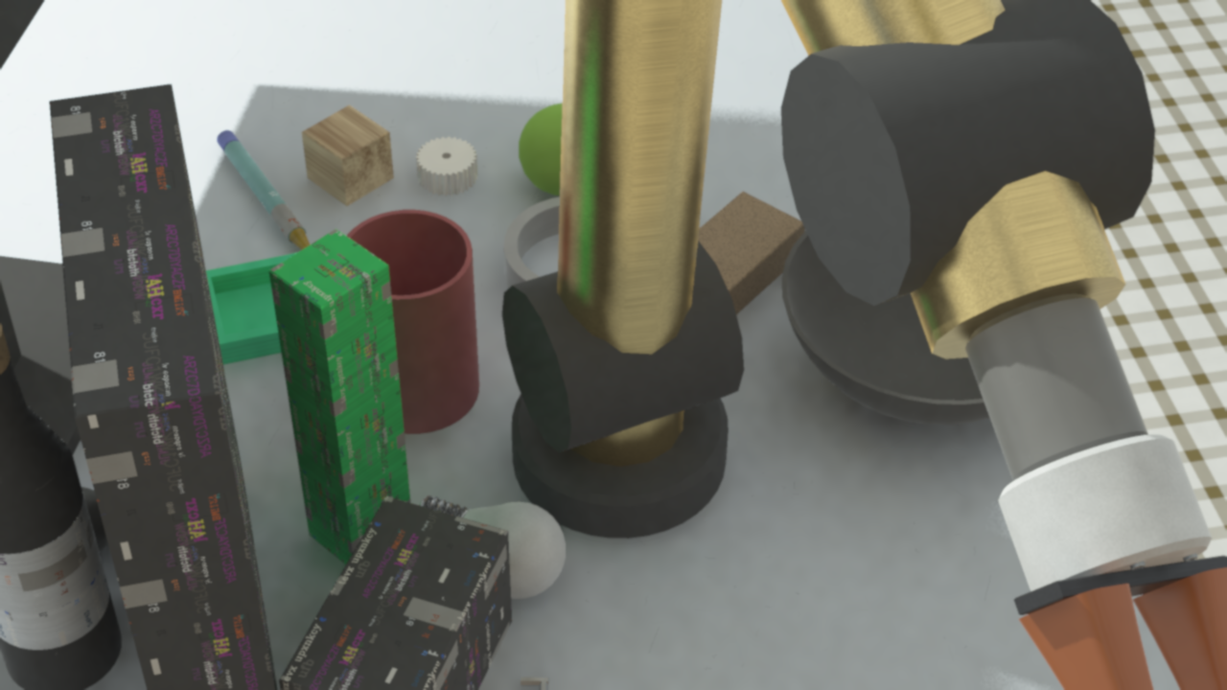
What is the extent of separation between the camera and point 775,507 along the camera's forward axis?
111.9cm

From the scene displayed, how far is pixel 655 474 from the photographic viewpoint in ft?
3.572

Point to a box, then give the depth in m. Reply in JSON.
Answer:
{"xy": [341, 386], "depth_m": 0.986}

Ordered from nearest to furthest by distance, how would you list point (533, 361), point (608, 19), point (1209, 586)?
point (1209, 586)
point (608, 19)
point (533, 361)

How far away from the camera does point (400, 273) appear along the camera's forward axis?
3.811ft

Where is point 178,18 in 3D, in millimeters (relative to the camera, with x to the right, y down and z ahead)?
(-314, -236, 1441)

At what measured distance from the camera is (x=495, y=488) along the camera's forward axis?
1.127 m

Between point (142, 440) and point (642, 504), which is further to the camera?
point (642, 504)

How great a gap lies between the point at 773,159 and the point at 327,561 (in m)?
0.434

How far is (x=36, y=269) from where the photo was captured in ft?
4.058

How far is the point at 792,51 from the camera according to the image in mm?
1421

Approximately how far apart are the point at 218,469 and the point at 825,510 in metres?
0.410

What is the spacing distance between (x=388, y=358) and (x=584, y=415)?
10.5 centimetres

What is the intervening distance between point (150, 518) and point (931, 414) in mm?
461

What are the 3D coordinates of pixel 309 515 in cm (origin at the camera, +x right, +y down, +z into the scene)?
(-16.5, 9.2, 108.6)

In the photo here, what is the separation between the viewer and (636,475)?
1.088 meters

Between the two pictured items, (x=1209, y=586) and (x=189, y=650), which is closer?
(x=1209, y=586)

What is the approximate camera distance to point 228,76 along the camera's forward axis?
4.573 feet
